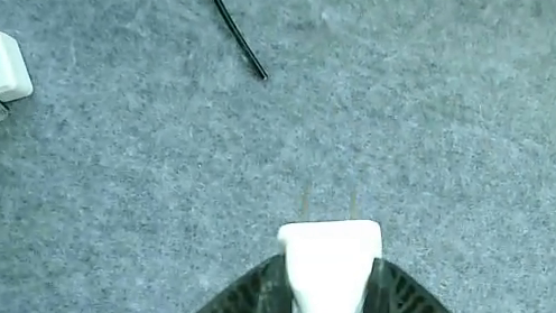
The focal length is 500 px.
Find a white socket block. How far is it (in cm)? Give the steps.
Position in the image: (2, 75)
Edges: (5, 34), (5, 101)
Span in the image = 101 - 34 = 67 px
Actual span ≈ 3.0 cm
Distance from the camera = focal length * actual span / span in the image = 500 * 3.0 / 67 = 22.4 cm
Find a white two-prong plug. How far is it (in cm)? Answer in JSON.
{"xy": [331, 256], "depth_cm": 12.3}
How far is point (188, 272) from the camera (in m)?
0.260
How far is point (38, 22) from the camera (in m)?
0.242
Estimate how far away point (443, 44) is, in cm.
27.1
